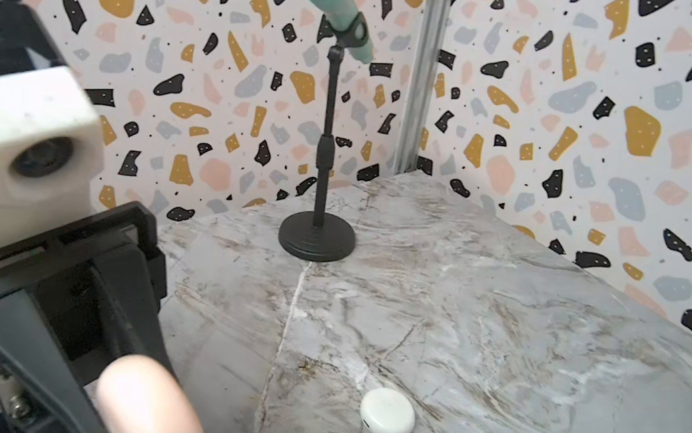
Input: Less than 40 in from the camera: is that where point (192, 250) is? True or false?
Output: true
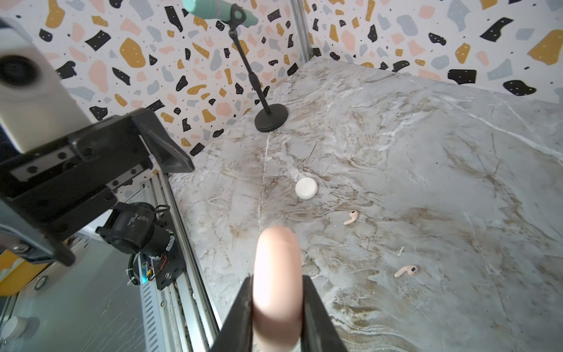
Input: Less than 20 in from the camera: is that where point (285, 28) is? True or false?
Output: false
